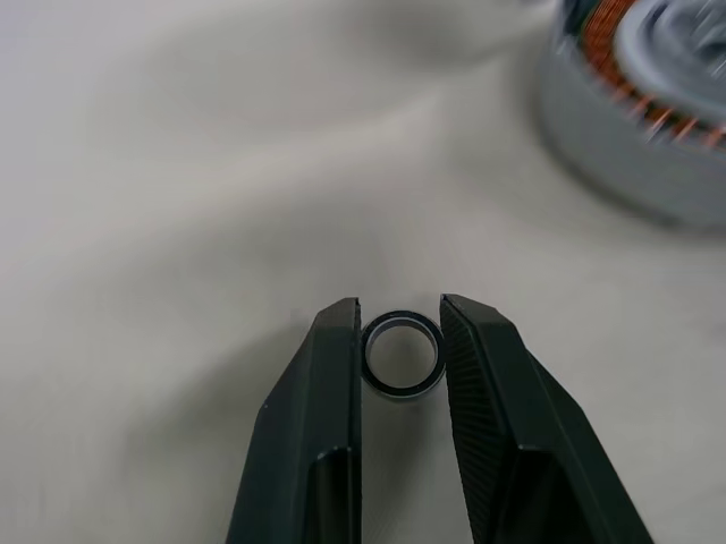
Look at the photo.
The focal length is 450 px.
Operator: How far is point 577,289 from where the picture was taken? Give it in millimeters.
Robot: 103 mm
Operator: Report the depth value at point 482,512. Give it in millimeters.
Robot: 67 mm
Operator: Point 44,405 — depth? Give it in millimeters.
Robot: 105 mm
